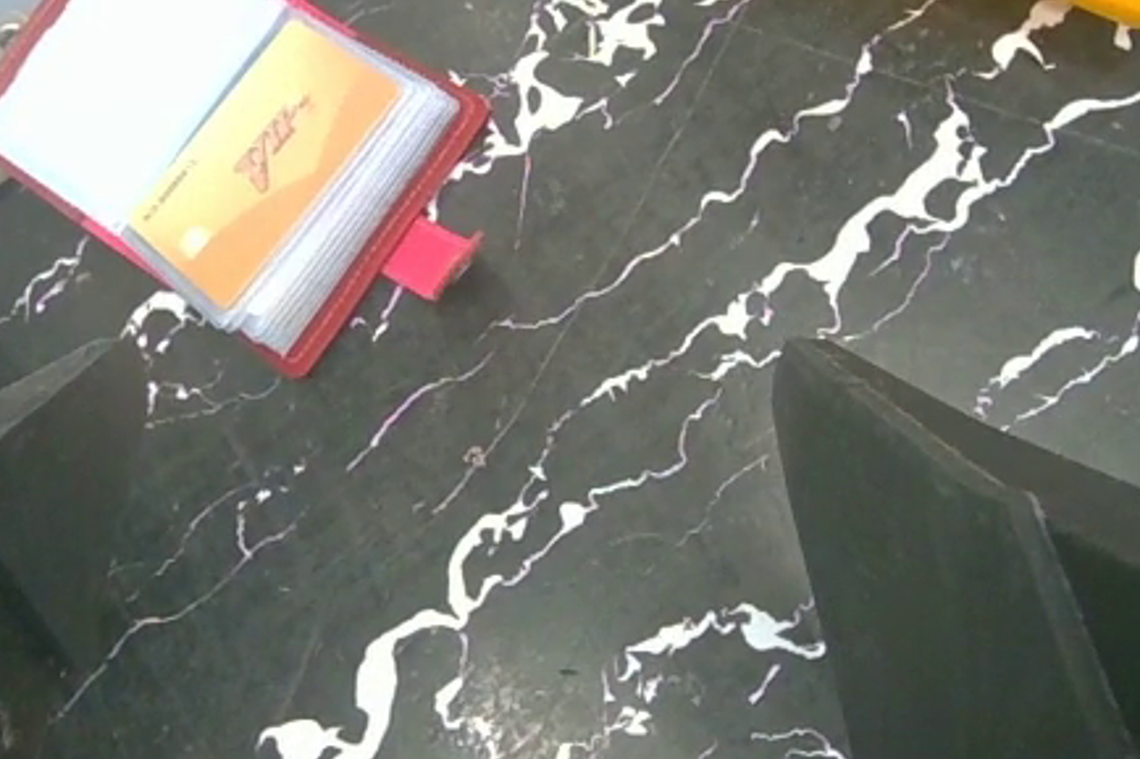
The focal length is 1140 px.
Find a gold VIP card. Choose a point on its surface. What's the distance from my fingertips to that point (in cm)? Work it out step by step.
Where the fingertips would meet: pixel (457, 362), depth ≈ 14.9 cm
Gold VIP card: pixel (311, 98), depth ≈ 35.6 cm
Ahead = object depth - fingertip depth = 35.6 - 14.9 = 20.7 cm
Right of the fingertips ≈ -4.8 cm
Down from the fingertips ≈ -5.6 cm
Straight-line distance = √(ahead² + right² + down²) = √(20.7² + (-4.8)² + (-5.6)²) = 22.0 cm
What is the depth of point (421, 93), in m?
0.347
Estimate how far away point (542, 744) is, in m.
0.291
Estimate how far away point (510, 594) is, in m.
0.306
